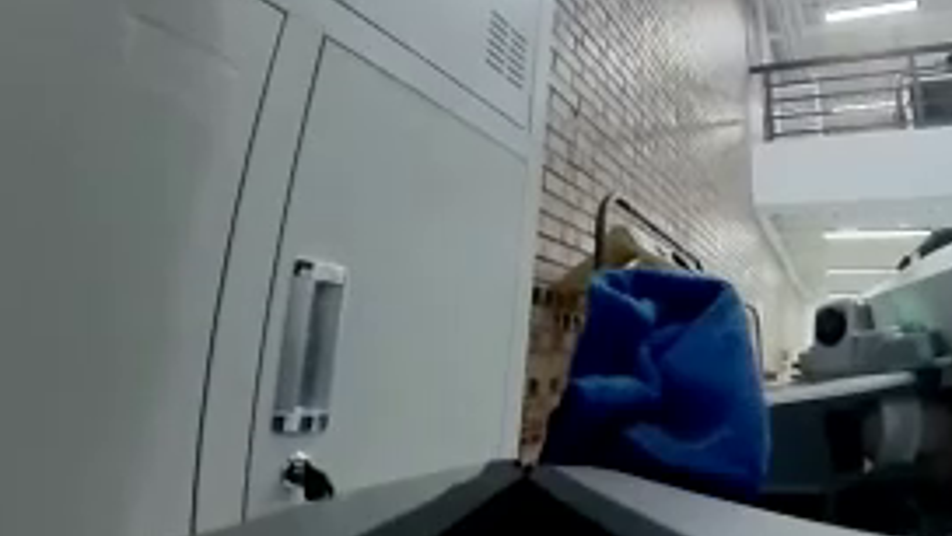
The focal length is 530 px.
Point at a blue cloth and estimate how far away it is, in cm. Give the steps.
Location: (663, 376)
Endpoints: (572, 357), (764, 395)
Size in pixels = √((764 - 572)² + (395 - 357)²) = 196 px
Actual size ≈ 5.5 cm
Depth = focal length × actual size / size in pixels = 530 × 5.5 / 196 = 14.9 cm
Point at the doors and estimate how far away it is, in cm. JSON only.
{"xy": [33, 166], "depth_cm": 18.5}
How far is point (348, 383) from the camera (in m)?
0.332
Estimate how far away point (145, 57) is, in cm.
23.1
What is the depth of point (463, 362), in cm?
43.6
